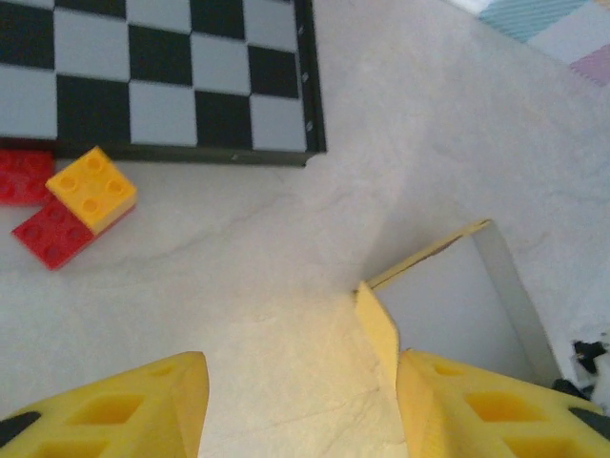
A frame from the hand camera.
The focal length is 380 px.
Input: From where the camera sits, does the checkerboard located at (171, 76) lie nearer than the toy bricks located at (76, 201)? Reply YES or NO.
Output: NO
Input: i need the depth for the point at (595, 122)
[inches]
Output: 20.7 in
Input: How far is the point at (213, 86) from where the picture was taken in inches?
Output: 10.1 in
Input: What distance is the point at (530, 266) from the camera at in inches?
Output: 17.0 in
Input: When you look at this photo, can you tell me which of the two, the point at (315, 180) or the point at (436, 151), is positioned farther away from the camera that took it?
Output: The point at (436, 151)
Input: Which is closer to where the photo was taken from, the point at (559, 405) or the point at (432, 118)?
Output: The point at (559, 405)
